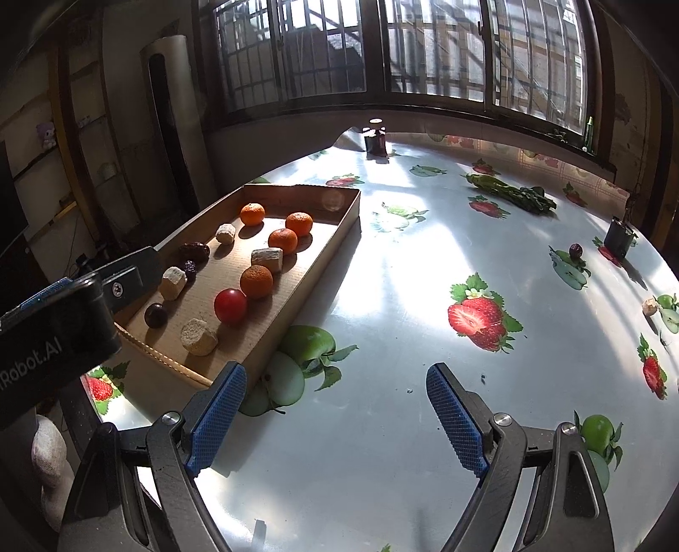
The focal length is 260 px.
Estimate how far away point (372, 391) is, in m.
0.168
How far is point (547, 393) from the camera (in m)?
0.141
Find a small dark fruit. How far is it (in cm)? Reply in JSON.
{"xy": [154, 315], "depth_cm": 21.3}
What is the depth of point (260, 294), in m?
0.228
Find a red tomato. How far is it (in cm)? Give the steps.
Pixel: (229, 301)
Endpoints: (230, 288), (230, 324)
Apparent size = 324 - 288 = 36 px
Actual size: about 3.0 cm
Depth = focal length * actual size / apparent size = 260 * 3.0 / 36 = 21.7 cm
